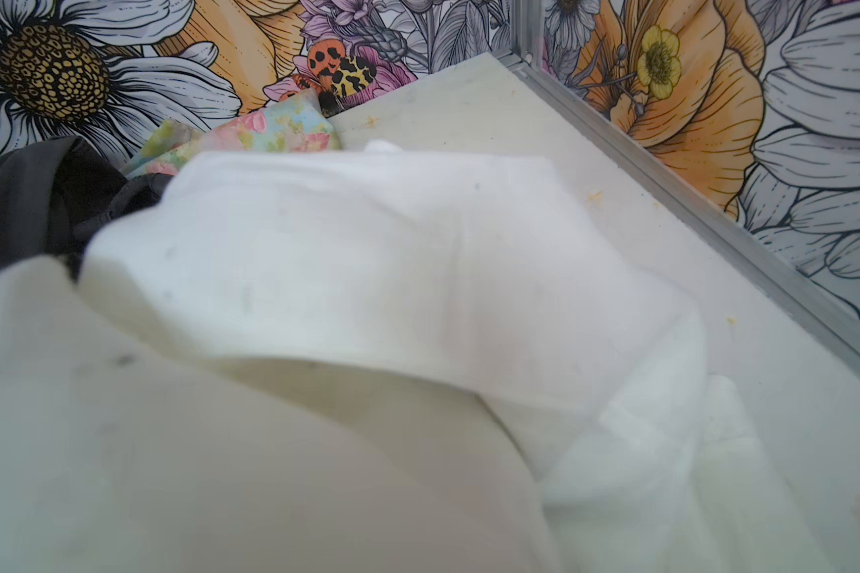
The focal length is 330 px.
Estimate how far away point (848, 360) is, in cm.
22.1
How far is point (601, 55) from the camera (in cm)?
41.6
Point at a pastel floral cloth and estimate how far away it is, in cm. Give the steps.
Pixel: (288, 126)
Edge pixels: (142, 147), (325, 119)
Size in pixels = √((325 − 142)² + (147 − 119)²) = 185 px
Actual size ≈ 24.1 cm
Depth = focal length × actual size ÷ size in pixels = 330 × 24.1 ÷ 185 = 43.0 cm
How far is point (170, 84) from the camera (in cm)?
40.4
